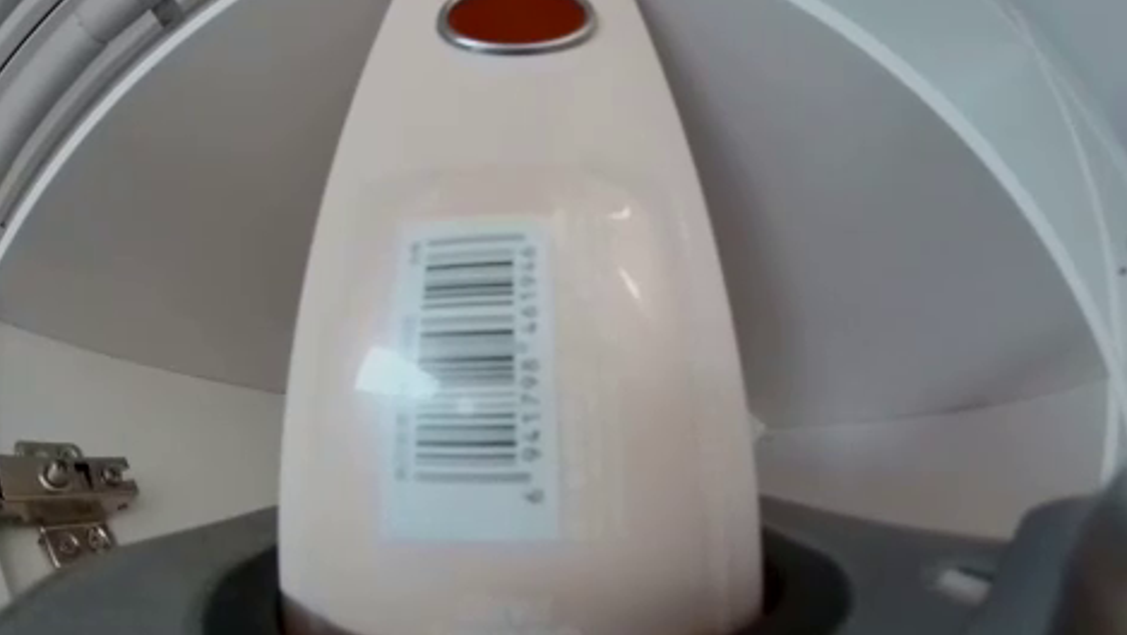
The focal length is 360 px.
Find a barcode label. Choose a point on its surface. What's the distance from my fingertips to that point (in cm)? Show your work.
Where the fingertips would meet: at (561, 478), depth ≈ 11.0 cm
Barcode label: at (469, 431), depth ≈ 6.7 cm
Ahead = object depth − fingertip depth = 6.7 − 11.0 = -4.3 cm
Right of the fingertips ≈ -2.1 cm
Down from the fingertips ≈ -3.0 cm
Total distance = √(ahead² + right² + down²) = √((-4.3)² + (-2.1)² + (-3.0)²) = 5.6 cm
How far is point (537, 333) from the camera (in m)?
0.07
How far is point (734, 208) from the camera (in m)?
0.16
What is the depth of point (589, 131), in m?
0.09
